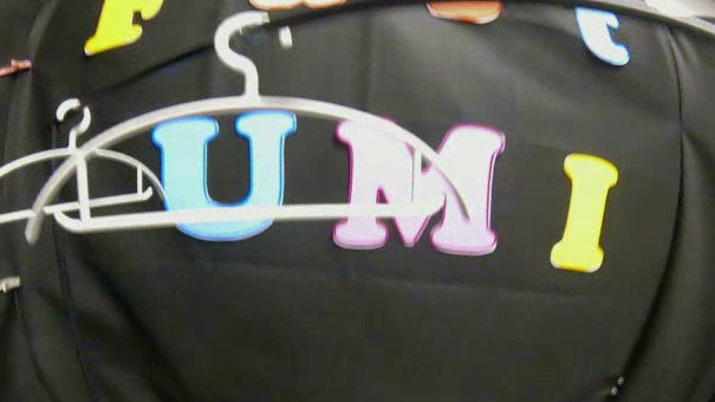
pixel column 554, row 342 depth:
0.792 m
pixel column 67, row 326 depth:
0.758 m
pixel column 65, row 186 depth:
0.763 m
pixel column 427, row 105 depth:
0.786 m
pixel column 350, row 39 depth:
0.786 m
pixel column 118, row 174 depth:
0.761 m
